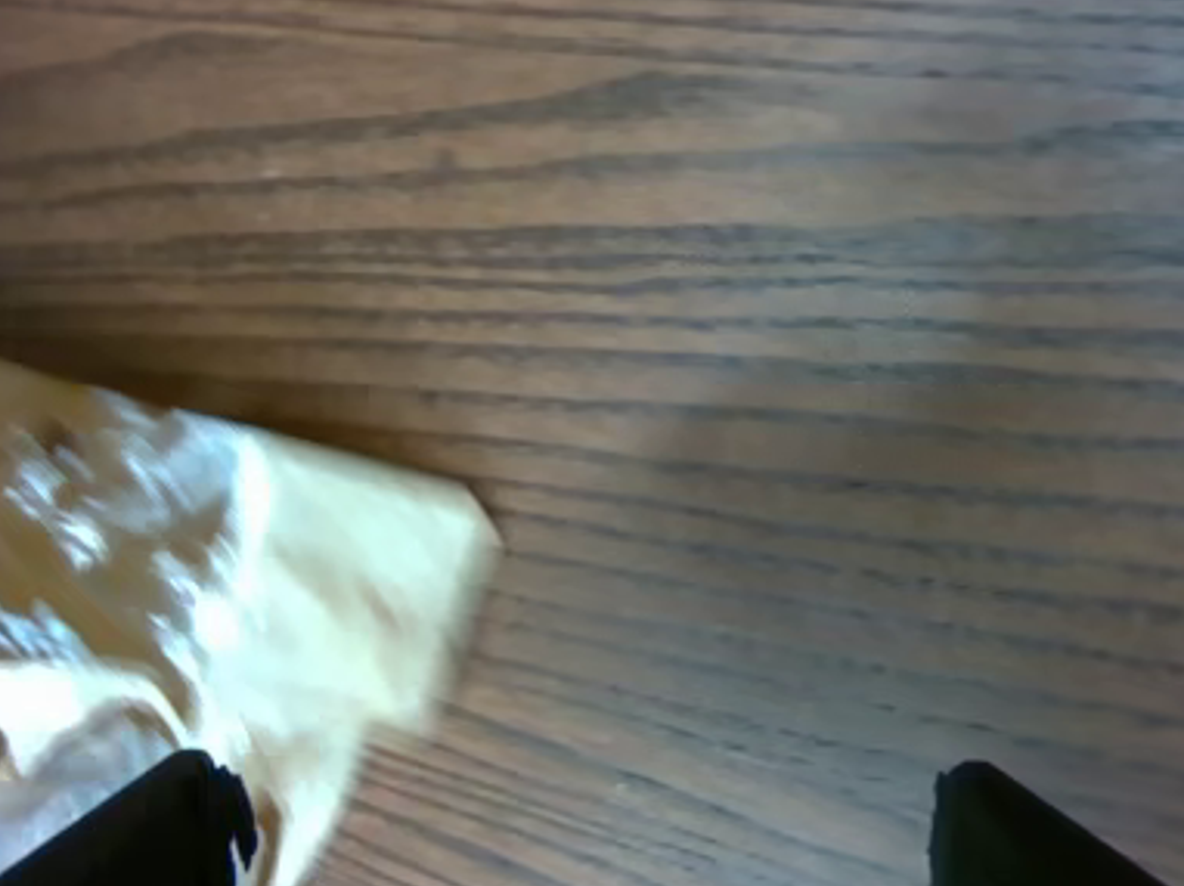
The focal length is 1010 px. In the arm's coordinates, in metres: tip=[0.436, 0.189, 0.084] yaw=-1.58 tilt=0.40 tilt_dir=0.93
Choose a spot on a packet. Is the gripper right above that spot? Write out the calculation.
Packet: pixel (144, 580)
Going straight down, the gripper lands at: (775, 547)
Error right in the picture: about -0.122 m
Error up in the picture: about -0.013 m
Picture right, in the arm's axes = (cos(yaw), sin(yaw)) = (cos(-1.58), sin(-1.58)) = (-0.009, -1.000)
Picture up, in the arm's axes = (-sin(yaw), cos(yaw)) = (1.000, -0.009)
Move = error right * picture right + error up * picture up = -0.122 * (-0.009, -1.000) + (-0.013) * (1.000, -0.009) = (-0.012, 0.122) m
Goal = tip + move = (0.436, 0.189) + (-0.012, 0.122) = (0.424, 0.311) m
Length of the move = sqrt((-0.012)^2 + 0.122^2) = 0.123 m
Lined up (within 0.02 m)? 0.123 >= 0.02, so no
